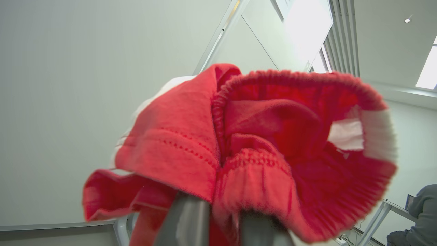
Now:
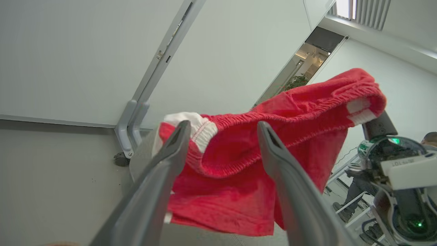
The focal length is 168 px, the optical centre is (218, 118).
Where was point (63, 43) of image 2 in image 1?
[71, 150]
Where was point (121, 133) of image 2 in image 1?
[119, 230]
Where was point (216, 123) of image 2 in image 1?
moved
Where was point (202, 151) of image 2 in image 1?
moved
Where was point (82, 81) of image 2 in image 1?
[85, 180]
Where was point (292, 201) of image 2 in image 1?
on the gripper
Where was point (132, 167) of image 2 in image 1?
out of view
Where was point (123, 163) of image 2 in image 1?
out of view
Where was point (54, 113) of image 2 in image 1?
[54, 217]
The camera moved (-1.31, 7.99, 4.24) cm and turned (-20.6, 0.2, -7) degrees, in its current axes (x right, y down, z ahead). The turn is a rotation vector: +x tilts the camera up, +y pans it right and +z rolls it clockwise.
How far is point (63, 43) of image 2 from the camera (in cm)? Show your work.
Match in image 1: (71, 150)
Lens distortion: too large to triangulate
Depth ~ 49.6 cm
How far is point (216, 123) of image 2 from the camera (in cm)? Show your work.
Match in image 1: it moved, so can't triangulate
Depth ~ 12.0 cm
